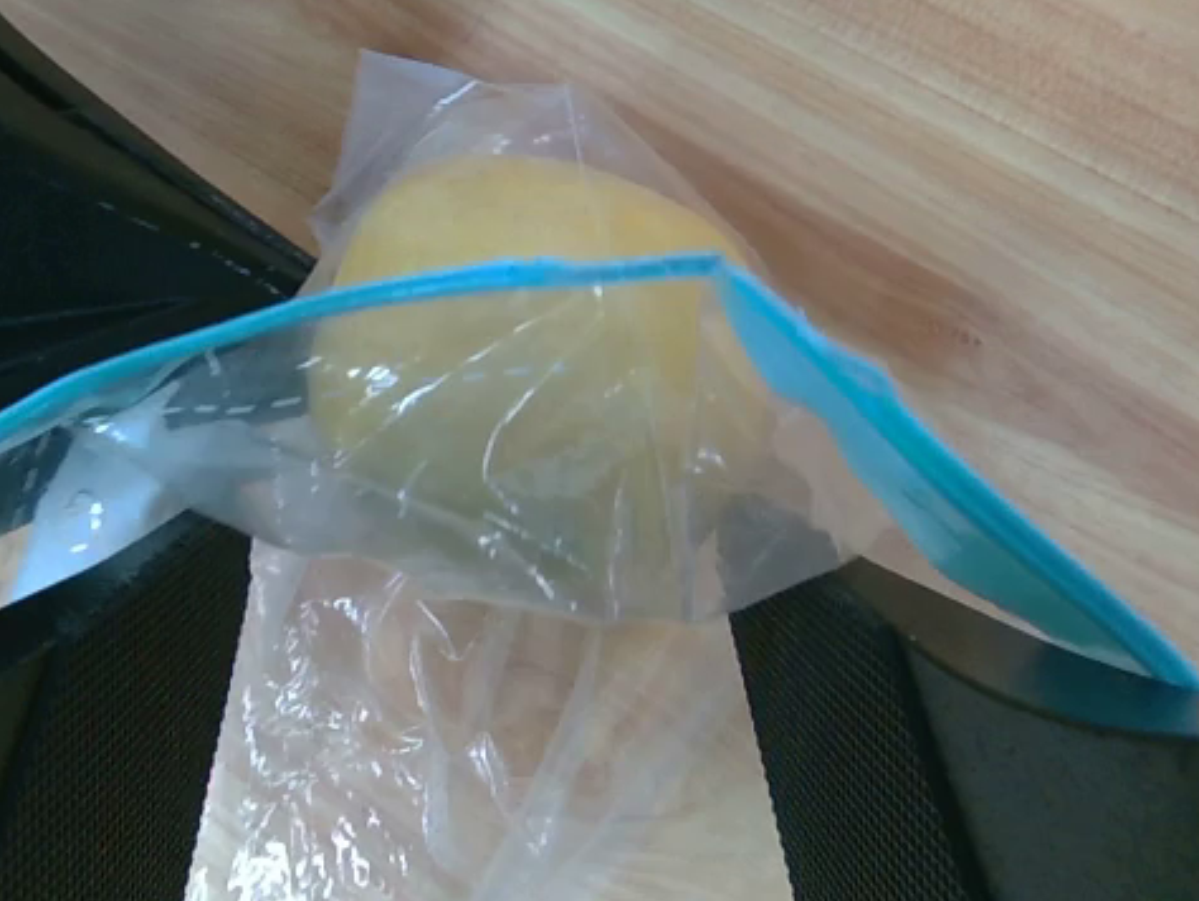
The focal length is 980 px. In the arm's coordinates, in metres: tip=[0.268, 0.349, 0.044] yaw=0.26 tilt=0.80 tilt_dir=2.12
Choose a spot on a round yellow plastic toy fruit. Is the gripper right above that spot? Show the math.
Round yellow plastic toy fruit: at (557, 436)
Going straight down, the gripper lands at: (485, 527)
Gap right in the picture ≈ 0.016 m
Gap up in the picture ≈ 0.018 m
Picture right, in the arm's axes = (cos(yaw), sin(yaw)) = (cos(0.26), sin(0.26)) = (0.966, 0.257)
Picture up, in the arm's axes = (-sin(yaw), cos(yaw)) = (-0.257, 0.966)
Move = gap right × picture right + gap up × picture up = 0.016 × (0.966, 0.257) + 0.018 × (-0.257, 0.966) = (0.011, 0.021) m
Target = tip + move = (0.268, 0.349) + (0.011, 0.021) = (0.279, 0.370) m
Distance to move = √(0.011² + 0.021²) = 0.024 m
Lined up (within 0.02 m)? 0.024 ≥ 0.02, so no
